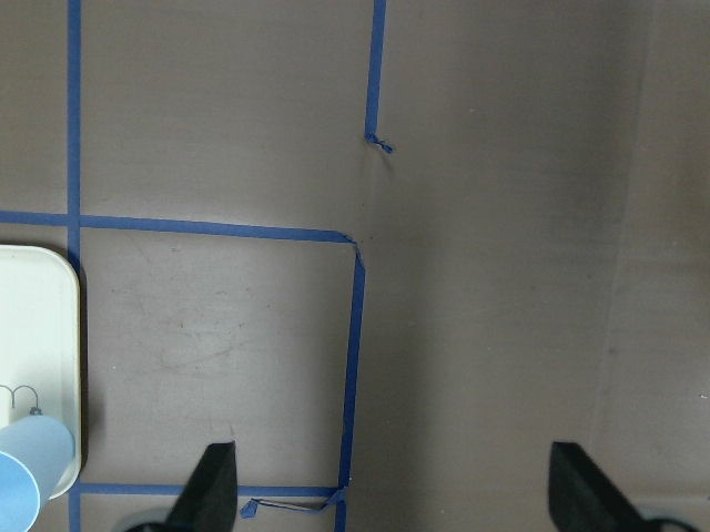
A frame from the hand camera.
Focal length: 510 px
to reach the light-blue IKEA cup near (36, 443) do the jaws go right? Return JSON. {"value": false}
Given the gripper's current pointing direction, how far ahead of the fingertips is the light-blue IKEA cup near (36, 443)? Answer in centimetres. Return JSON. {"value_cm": 22.5}
